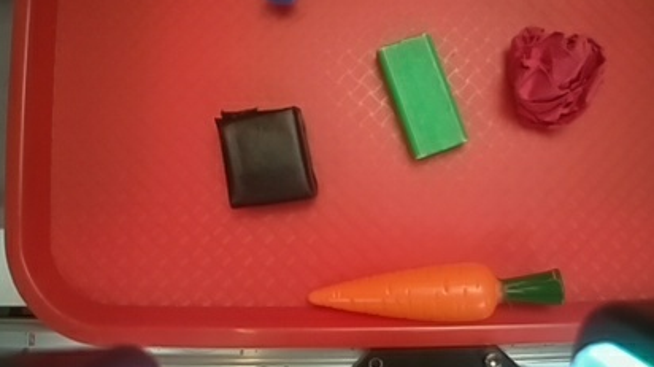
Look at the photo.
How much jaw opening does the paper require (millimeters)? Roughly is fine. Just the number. 46
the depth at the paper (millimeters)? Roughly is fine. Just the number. 273
